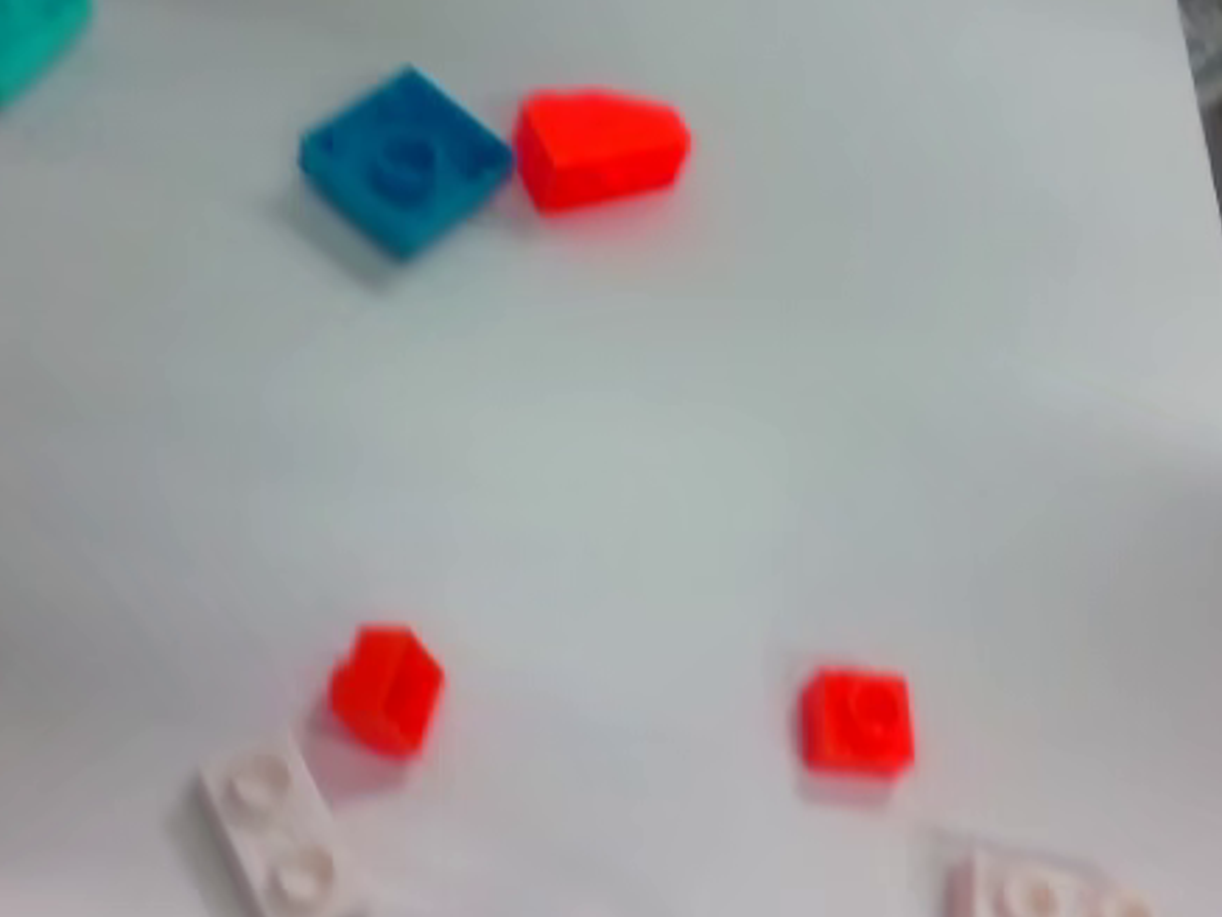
In the real world, the longest dimension of the orange-red block seen at (588, 146) is about 3.5 centimeters.
The blue block seen at (401, 160) is at a depth of 34.4 centimeters.
A gripper closing on the orange-red block seen at (588, 146) needs an opening of about 2.3 centimeters.
Taking depth into account, the blue block seen at (401, 160) and the orange-red block seen at (588, 146) are 3.8 centimeters apart.
